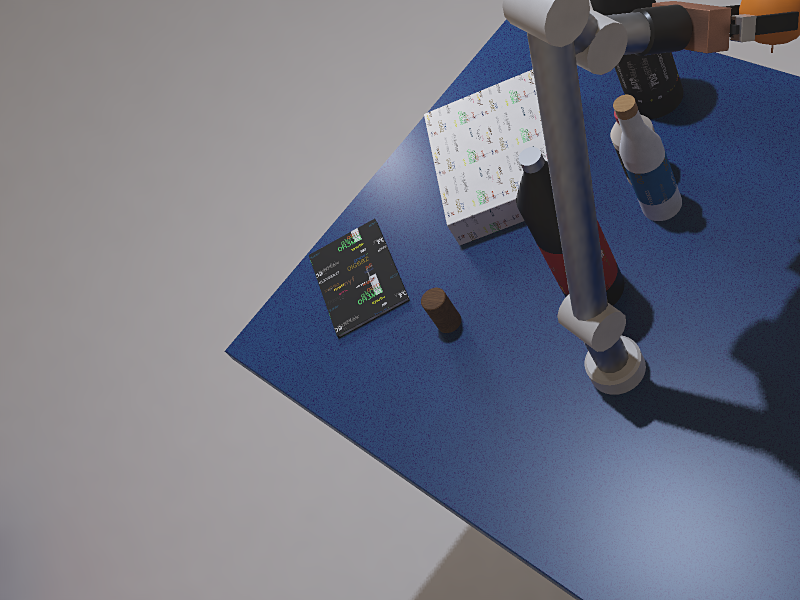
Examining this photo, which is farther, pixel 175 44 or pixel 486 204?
pixel 175 44

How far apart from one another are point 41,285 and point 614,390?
8.404 ft

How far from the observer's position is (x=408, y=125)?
133.92 inches

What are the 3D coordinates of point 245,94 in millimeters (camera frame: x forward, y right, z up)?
(3796, -509, 677)

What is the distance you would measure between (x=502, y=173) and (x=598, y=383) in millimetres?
411

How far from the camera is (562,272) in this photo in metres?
1.59

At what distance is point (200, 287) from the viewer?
3.38 metres

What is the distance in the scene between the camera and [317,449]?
113.88 inches

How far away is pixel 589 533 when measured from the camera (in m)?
1.49

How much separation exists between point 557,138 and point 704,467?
497 mm

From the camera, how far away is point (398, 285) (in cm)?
183.6

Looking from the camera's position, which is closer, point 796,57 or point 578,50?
point 578,50

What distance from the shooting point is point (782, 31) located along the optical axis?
1.34 meters

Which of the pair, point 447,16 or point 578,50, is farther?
point 447,16

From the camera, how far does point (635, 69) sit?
1738 mm

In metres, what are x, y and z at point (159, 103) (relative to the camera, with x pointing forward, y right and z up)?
(3.961, -0.827, 0.675)

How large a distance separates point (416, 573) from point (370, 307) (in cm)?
97.4
